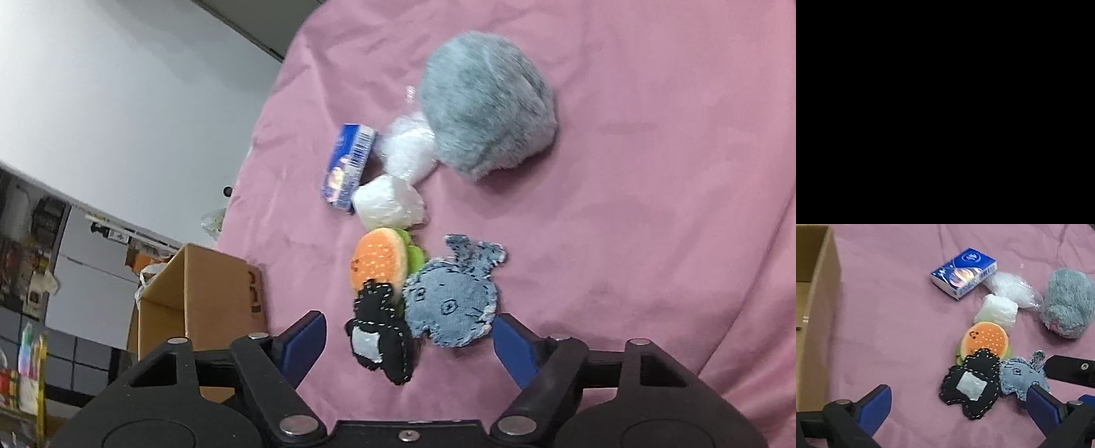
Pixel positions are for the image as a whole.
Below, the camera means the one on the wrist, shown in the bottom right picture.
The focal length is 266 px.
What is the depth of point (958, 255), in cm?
34.4
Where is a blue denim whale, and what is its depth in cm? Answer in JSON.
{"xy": [1019, 377], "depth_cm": 26.0}
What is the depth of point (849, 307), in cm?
29.2
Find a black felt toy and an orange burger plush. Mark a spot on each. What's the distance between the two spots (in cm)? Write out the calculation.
Black felt toy: at (970, 389), depth ~ 24.4 cm
Orange burger plush: at (985, 337), depth ~ 27.4 cm
Gap across the image ~ 5.0 cm
Depth gap = 27.4 - 24.4 = 3.0 cm
Straight-line distance = sqrt(gap across the image**2 + depth gap**2) = sqrt(5.0**2 + 3.0**2) = 5.8 cm
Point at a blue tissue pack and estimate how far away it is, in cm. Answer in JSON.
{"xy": [964, 275], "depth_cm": 31.6}
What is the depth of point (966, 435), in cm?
24.0
